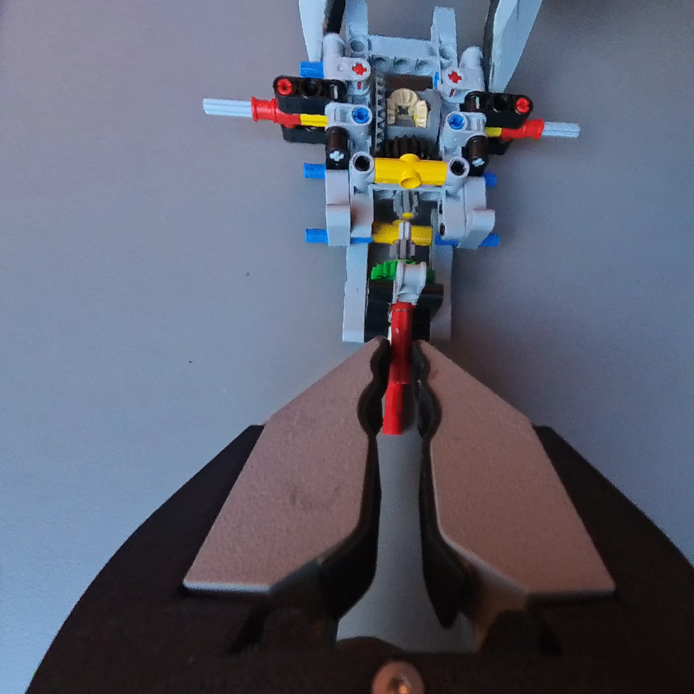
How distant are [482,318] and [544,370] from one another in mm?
32

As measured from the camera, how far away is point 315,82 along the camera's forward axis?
0.152m

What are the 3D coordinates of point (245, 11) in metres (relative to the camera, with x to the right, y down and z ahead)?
(-0.041, -0.143, 0.211)

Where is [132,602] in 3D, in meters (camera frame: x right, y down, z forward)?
(-0.030, 0.037, 0.064)

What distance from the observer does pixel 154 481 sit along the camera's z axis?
15.5cm

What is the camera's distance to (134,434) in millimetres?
160

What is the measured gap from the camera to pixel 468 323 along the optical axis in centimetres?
17.2

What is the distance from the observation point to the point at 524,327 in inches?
6.75

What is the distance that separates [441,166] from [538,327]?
73 mm

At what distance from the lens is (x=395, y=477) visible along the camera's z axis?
0.509ft

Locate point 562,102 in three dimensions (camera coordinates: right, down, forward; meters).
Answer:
(0.100, -0.112, 0.202)

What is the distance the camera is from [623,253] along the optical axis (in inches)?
7.13

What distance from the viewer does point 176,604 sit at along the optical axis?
0.063 metres

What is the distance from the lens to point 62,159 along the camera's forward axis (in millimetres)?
189

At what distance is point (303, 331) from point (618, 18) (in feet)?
0.727
